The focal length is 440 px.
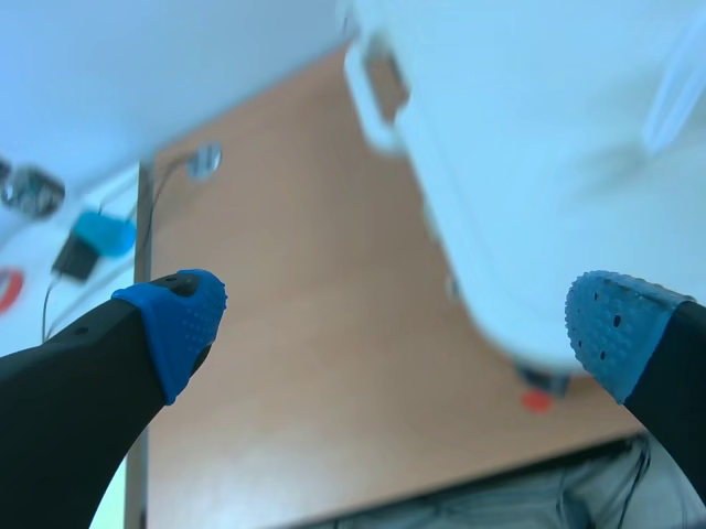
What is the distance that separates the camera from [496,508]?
1.338ft

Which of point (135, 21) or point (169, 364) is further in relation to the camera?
point (135, 21)

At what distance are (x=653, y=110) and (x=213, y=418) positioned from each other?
52.8 centimetres

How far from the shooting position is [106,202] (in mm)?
803

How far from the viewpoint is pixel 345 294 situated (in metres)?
0.53

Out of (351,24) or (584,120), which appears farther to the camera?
(351,24)

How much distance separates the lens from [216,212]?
691 mm

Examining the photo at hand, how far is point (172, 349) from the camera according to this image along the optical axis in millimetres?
92

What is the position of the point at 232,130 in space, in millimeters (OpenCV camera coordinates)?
(-220, -252, 764)

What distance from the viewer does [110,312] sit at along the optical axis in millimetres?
80

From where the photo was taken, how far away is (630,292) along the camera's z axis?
86 millimetres

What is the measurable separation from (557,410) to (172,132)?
0.78 m

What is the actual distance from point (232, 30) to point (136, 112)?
22.9 centimetres

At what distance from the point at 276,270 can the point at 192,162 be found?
1.052 feet

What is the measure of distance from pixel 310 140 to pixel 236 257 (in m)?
0.21

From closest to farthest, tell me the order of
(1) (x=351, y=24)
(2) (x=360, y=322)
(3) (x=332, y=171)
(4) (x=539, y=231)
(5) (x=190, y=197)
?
(4) (x=539, y=231) → (1) (x=351, y=24) → (2) (x=360, y=322) → (3) (x=332, y=171) → (5) (x=190, y=197)

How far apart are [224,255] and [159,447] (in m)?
0.27

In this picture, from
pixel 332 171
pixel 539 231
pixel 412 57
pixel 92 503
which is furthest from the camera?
pixel 332 171

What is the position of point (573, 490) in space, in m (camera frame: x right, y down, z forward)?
(0.197, 0.199, 0.390)

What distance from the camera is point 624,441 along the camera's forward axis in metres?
0.37

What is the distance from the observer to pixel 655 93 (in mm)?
258

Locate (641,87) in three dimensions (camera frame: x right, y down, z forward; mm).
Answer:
(175, -114, 264)

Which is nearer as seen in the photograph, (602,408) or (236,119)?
(602,408)
